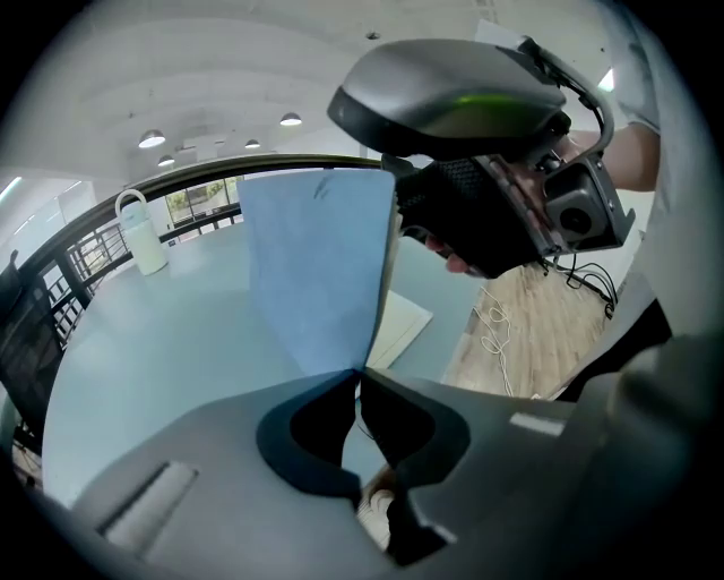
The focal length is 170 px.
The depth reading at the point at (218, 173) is 51 cm.
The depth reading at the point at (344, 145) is 376 cm.
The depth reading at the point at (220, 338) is 16 cm.
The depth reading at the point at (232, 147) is 371 cm.
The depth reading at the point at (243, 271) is 28 cm.
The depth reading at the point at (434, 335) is 17 cm.
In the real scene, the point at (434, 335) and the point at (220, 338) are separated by 24 cm, point to point.
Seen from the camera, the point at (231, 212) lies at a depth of 65 cm.
